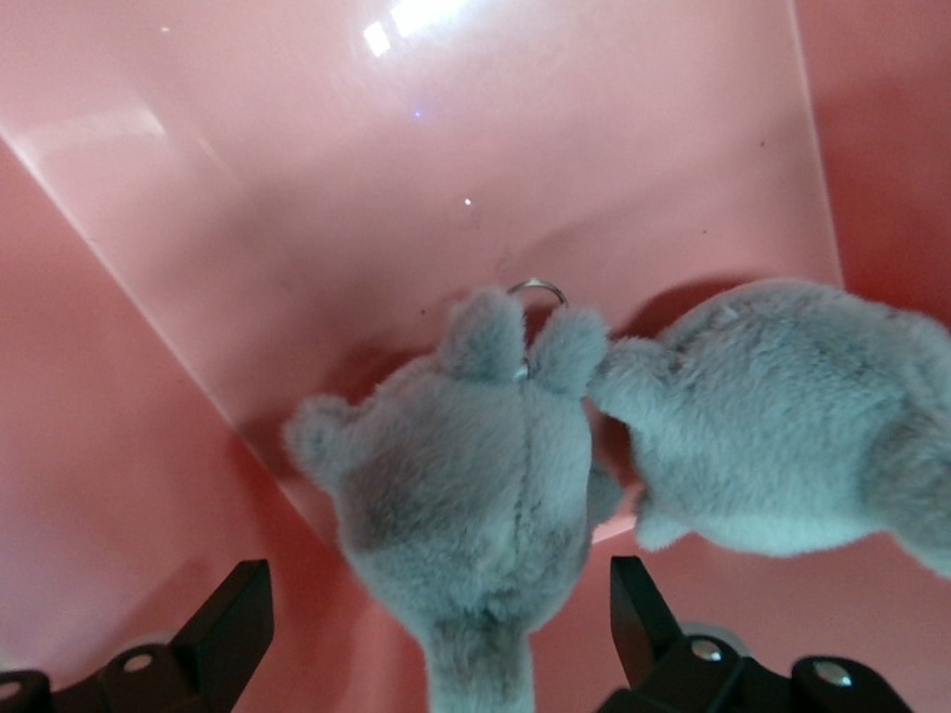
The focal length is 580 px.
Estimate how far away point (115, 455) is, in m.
0.159
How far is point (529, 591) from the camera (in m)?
0.156
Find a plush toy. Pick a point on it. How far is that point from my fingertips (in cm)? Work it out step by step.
Where the fingertips would meet: at (440, 568), depth: about 16.4 cm
Plush toy: at (788, 412), depth: about 14.3 cm
Ahead = object depth - fingertip depth = 14.3 - 16.4 = -2.1 cm
Right of the fingertips: about 8.8 cm
Down from the fingertips: about -4.6 cm
Distance = sqrt(ahead^2 + right^2 + down^2) = sqrt((-2.1)^2 + 8.8^2 + (-4.6)^2) = 10.1 cm
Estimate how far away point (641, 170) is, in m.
0.178
